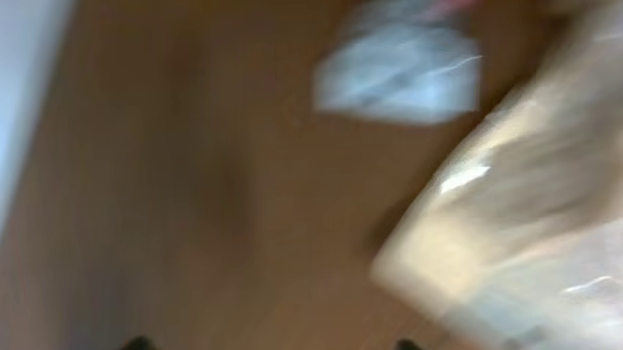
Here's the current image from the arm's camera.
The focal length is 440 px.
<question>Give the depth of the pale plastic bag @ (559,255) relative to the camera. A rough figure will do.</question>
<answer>Its depth is about 0.22 meters.</answer>
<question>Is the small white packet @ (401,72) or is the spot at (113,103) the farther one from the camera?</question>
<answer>The spot at (113,103), I'd say.</answer>
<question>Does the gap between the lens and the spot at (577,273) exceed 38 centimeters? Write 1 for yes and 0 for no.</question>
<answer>0</answer>
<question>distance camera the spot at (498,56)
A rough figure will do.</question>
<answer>Roughly 0.25 meters.</answer>
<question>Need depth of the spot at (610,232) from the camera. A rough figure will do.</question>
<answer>It's about 0.21 meters away.</answer>
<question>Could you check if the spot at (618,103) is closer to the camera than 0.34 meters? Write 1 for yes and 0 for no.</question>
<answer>1</answer>
